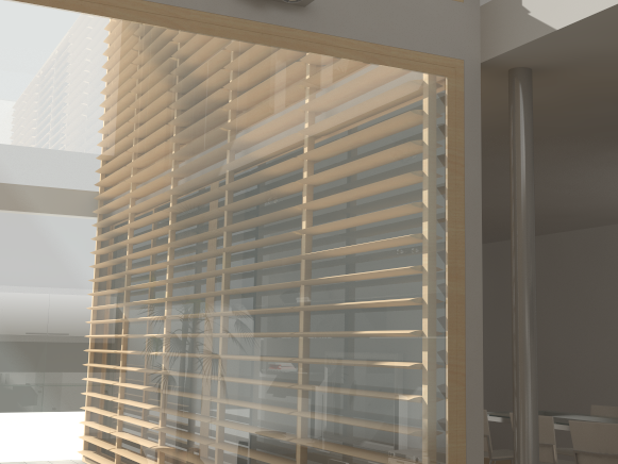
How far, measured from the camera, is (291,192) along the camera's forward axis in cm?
416

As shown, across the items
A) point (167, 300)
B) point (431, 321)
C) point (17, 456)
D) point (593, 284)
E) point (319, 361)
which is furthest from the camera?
point (593, 284)

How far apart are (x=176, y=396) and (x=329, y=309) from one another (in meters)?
0.77

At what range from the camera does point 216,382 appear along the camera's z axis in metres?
3.93

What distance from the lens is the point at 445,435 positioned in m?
4.38

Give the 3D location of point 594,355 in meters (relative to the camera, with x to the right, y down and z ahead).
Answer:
(3.25, 1.41, 10.74)

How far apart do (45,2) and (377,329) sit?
199 centimetres

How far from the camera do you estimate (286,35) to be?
422 cm

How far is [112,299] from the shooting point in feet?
12.4

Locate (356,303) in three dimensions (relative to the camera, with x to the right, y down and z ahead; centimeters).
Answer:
(22, 32, 424)

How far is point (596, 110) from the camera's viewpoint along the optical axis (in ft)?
18.2

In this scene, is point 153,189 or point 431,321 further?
point 431,321

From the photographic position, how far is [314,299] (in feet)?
13.6

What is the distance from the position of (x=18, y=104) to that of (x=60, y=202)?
1.35 feet

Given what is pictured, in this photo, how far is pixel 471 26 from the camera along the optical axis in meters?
4.68

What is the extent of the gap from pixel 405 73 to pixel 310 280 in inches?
44.2

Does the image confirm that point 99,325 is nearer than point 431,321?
Yes

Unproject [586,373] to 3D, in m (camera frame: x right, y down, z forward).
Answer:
(3.19, 1.62, 10.83)

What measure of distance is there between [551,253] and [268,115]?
805cm

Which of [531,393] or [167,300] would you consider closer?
[167,300]

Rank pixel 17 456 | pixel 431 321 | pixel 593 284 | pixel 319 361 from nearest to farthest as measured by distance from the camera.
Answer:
pixel 17 456, pixel 319 361, pixel 431 321, pixel 593 284

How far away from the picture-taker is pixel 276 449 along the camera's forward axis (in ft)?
13.2

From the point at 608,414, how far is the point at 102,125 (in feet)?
19.6
